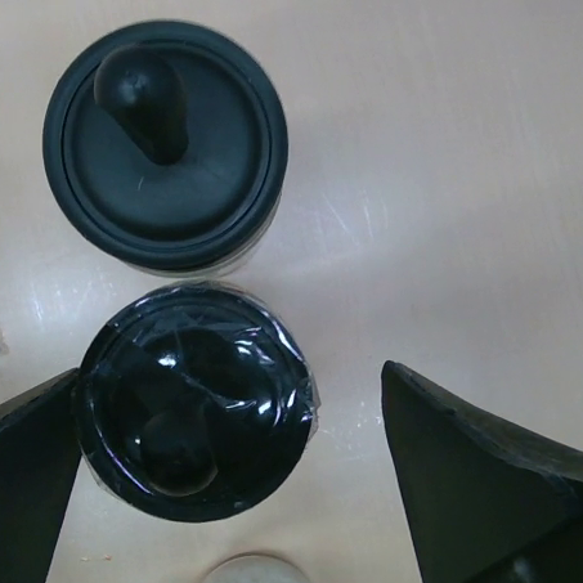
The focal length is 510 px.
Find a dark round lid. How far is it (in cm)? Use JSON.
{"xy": [166, 135], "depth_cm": 10.4}
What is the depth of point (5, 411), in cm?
10.8
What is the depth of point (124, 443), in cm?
12.5
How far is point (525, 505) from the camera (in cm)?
7.0
